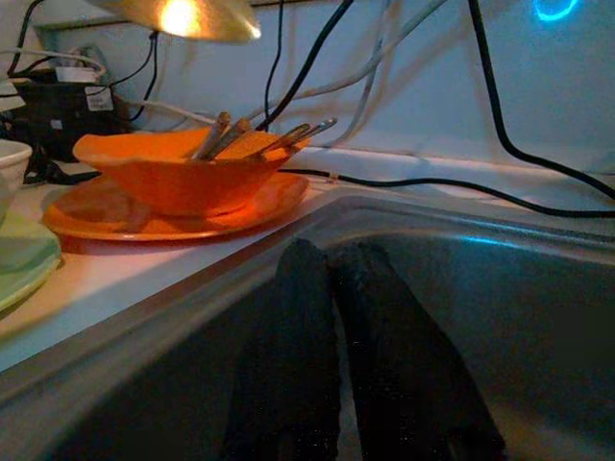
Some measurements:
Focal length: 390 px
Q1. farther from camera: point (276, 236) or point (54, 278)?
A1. point (276, 236)

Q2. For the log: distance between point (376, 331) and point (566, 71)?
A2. around 0.369 meters

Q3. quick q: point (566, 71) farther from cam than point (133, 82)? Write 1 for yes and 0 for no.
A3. 0

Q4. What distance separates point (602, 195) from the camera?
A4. around 0.334 meters

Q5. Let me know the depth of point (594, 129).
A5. around 0.332 meters

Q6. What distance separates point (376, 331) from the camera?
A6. around 0.066 meters

